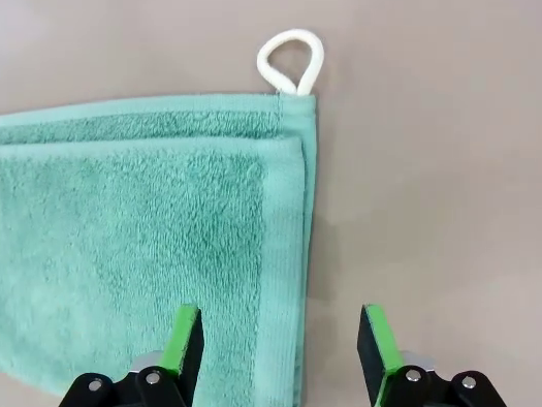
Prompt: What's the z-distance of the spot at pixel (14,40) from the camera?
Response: roughly 7 inches

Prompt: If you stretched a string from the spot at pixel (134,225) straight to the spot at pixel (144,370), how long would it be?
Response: roughly 4 inches

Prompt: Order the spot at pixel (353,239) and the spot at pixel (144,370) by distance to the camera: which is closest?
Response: the spot at pixel (144,370)

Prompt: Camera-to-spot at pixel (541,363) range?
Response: roughly 6 inches

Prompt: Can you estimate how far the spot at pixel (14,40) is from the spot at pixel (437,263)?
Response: roughly 10 inches

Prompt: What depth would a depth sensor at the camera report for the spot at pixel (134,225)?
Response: roughly 7 inches

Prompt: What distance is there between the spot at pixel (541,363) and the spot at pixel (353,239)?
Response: roughly 5 inches

